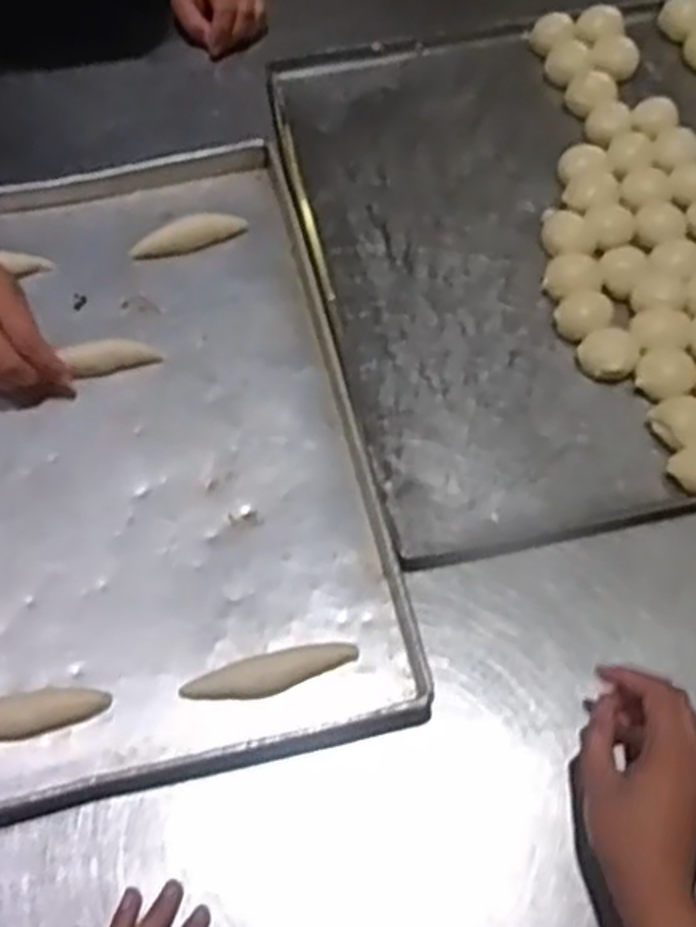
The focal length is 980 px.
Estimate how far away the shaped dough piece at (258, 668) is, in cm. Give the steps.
Edges: (180, 696), (359, 651)
Real span ≈ 12.9 cm
Apparent span = sqrt((359 - 180)^2 + (696 - 651)^2) = 185 px
Depth = focal length * real span / apparent span = 980 * 12.9 / 185 = 68.3 cm
